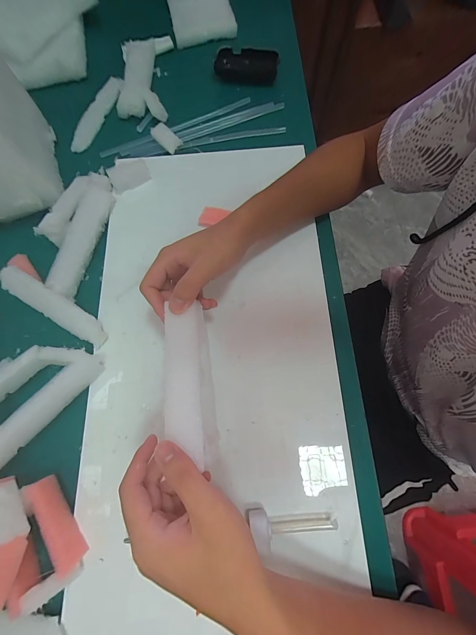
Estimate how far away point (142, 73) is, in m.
0.47
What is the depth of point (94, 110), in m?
0.46
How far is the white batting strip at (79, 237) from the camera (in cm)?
38.1
